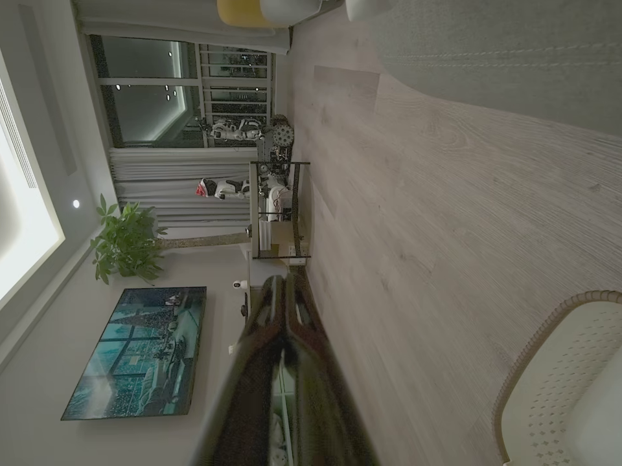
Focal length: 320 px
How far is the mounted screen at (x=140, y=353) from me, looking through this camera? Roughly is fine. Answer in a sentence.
The z-distance from the camera to the mounted screen at (x=140, y=353) is 2.2 m.
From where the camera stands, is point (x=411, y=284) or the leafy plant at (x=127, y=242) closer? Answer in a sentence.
In the depth comparison of point (x=411, y=284) and the leafy plant at (x=127, y=242), the closer one is point (x=411, y=284).
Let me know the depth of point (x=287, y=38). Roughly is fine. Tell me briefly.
Point (x=287, y=38) lies at roughly 3.1 m from the camera.
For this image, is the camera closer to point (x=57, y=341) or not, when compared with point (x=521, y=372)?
no
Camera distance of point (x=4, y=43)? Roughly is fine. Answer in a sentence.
The estimated depth of point (x=4, y=43) from the camera is 2.5 m.
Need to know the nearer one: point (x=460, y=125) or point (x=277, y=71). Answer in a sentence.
Weighing point (x=460, y=125) against point (x=277, y=71) for camera distance, the nearer is point (x=460, y=125).
